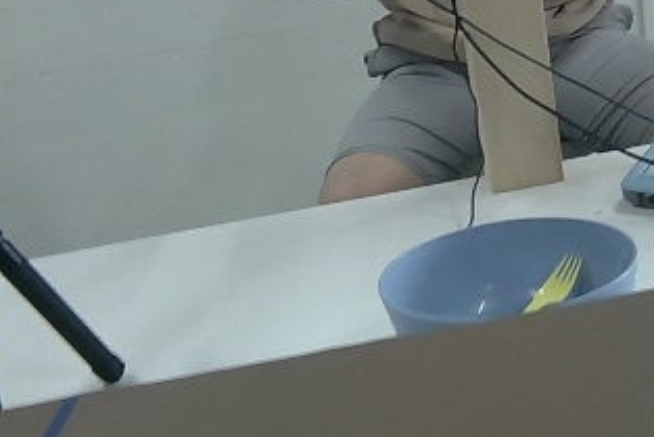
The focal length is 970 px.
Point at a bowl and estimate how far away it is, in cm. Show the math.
Pixel: (466, 277)
Edge pixels: (381, 292), (633, 243)
Span in the image = √((633 - 381)² + (292 - 243)²) = 257 px
True span ≈ 19.5 cm
Depth = focal length × true span / span in the image = 970 × 19.5 / 257 = 73.6 cm
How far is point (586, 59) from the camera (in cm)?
149.9
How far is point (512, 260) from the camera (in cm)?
80.9
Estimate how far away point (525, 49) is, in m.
1.164
